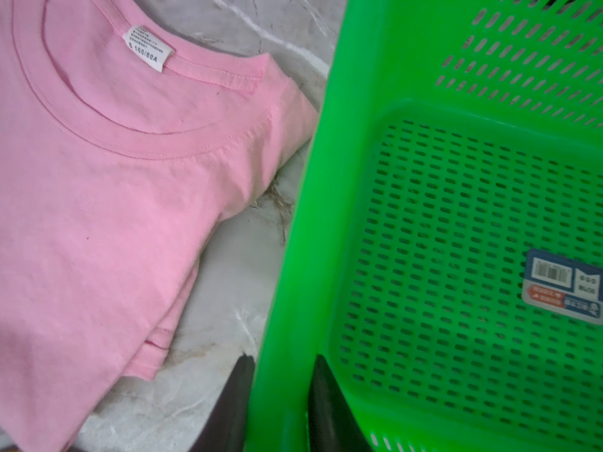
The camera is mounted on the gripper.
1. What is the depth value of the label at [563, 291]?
The label at [563, 291] sits about 18.1 cm away.
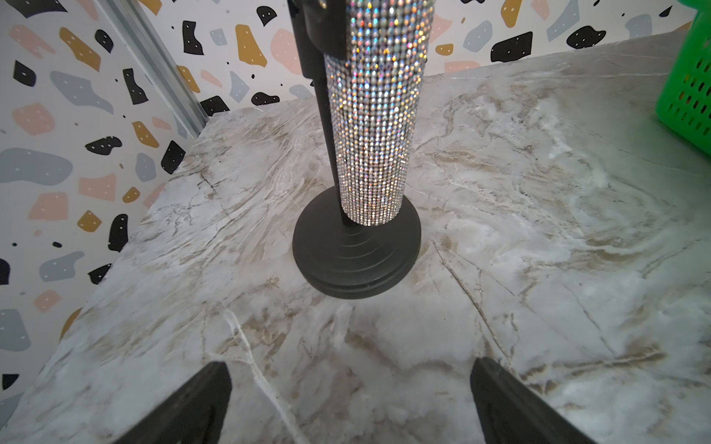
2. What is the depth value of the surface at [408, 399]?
The surface at [408, 399] sits about 14.1 cm away.
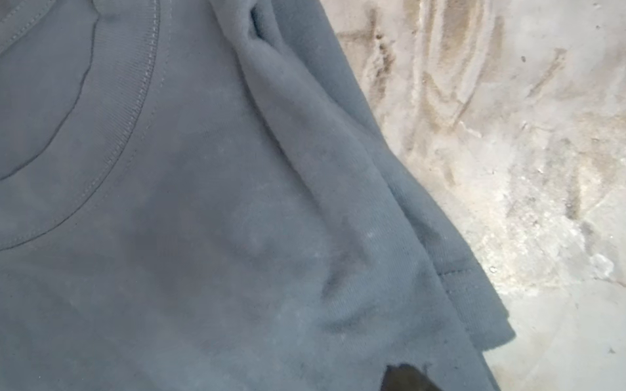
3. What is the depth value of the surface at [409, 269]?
The surface at [409, 269] sits about 17.3 cm away.
